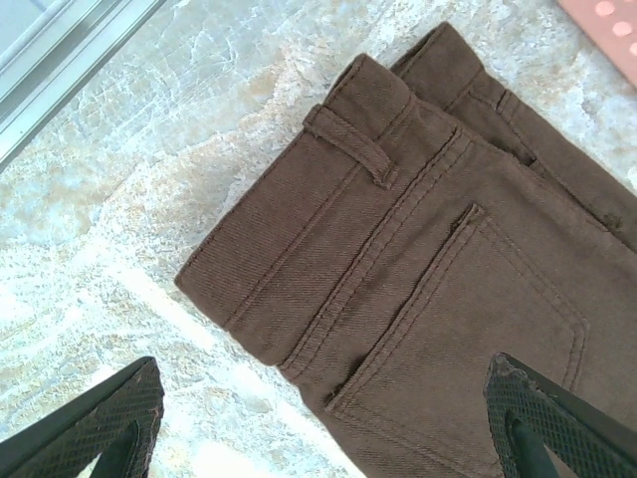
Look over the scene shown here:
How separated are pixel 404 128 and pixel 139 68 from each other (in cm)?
14.4

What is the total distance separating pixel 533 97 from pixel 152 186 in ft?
0.73

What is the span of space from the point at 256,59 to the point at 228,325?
14.2 cm

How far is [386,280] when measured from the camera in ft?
0.72

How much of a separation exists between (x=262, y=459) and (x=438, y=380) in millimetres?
110

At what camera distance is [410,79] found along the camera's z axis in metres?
0.22

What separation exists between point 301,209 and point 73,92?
0.13 m

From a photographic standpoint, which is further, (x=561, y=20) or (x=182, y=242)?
(x=561, y=20)

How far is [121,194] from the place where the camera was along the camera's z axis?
0.20 metres

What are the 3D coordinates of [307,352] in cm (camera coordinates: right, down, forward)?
(-0.6, 5.9, 20.9)

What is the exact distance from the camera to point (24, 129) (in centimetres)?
19.5

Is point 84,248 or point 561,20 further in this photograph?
point 561,20

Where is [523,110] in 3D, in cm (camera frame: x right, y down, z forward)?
(12.0, -7.7, 22.5)

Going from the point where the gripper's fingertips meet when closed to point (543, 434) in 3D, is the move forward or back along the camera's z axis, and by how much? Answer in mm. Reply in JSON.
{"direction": "back", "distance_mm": 25}

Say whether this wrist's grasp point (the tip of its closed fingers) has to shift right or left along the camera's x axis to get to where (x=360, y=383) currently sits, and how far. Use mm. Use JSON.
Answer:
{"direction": "right", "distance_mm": 22}

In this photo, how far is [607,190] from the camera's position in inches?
9.20

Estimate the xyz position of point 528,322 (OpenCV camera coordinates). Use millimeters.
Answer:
(127, 48, 234)

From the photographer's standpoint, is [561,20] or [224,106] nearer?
[224,106]

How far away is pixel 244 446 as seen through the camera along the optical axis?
0.22 metres

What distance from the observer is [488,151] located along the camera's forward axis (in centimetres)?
22.6

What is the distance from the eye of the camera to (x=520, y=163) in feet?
0.74

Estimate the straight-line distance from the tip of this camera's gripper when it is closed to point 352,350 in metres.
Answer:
0.12

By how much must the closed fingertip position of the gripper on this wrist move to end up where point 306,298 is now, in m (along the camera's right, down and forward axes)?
(-0.008, -0.003, 0.115)

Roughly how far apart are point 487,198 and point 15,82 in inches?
10.17

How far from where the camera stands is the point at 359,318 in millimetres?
214
